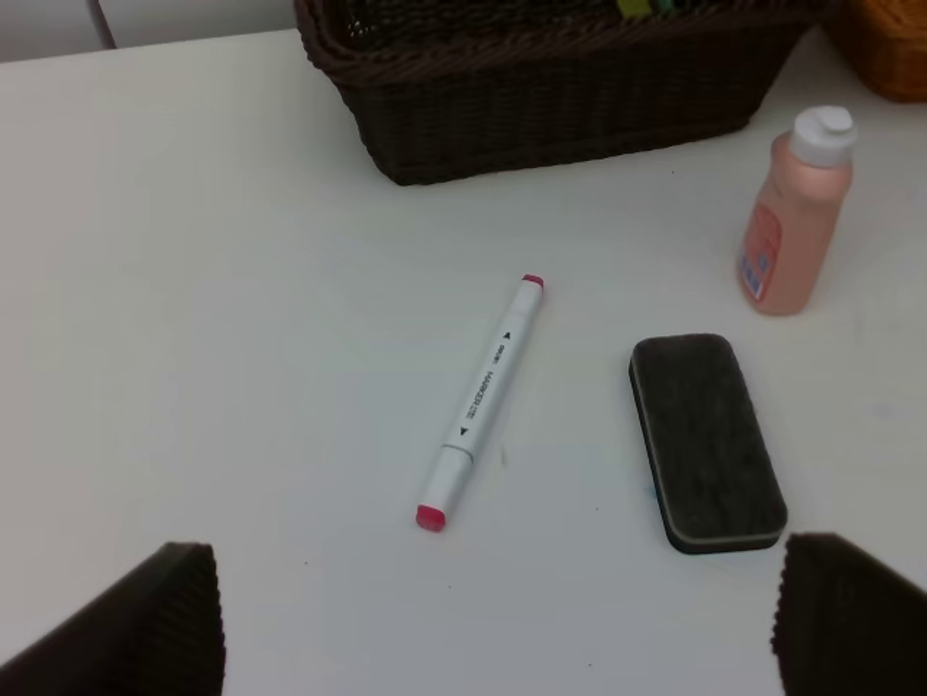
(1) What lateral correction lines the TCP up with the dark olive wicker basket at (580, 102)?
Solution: Approximately 6.2 cm to the right.
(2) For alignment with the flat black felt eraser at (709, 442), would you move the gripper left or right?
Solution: Should be right.
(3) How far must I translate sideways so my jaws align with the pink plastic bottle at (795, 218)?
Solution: Best guess: 15.6 cm to the right.
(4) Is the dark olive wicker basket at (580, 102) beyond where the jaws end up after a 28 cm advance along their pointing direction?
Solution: yes
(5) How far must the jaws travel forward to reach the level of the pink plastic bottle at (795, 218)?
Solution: 31.7 cm from the fingertips.
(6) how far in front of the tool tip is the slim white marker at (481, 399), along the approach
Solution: 30.2 cm along the approach axis.
